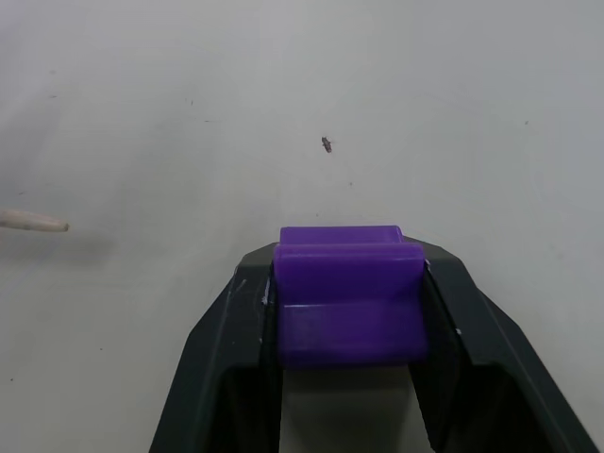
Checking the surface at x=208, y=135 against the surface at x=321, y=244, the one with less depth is the surface at x=321, y=244.
